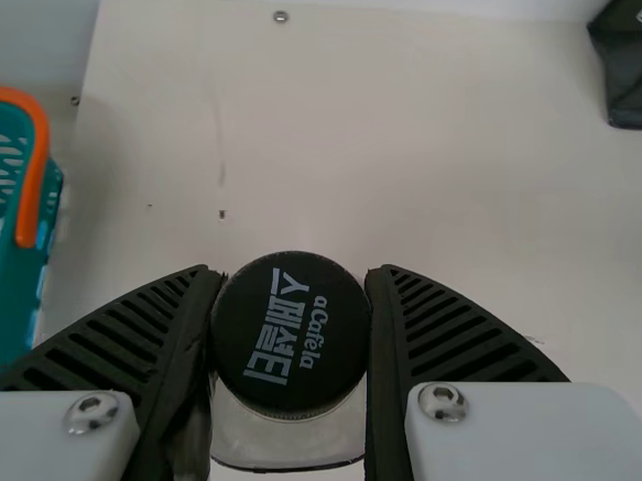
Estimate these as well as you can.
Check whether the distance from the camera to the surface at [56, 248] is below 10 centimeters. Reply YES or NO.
NO

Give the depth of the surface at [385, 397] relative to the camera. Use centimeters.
7.7 centimeters

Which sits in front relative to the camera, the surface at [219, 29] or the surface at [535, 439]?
the surface at [535, 439]

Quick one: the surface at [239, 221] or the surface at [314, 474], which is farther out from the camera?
the surface at [239, 221]

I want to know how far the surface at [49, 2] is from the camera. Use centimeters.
41.8 centimeters

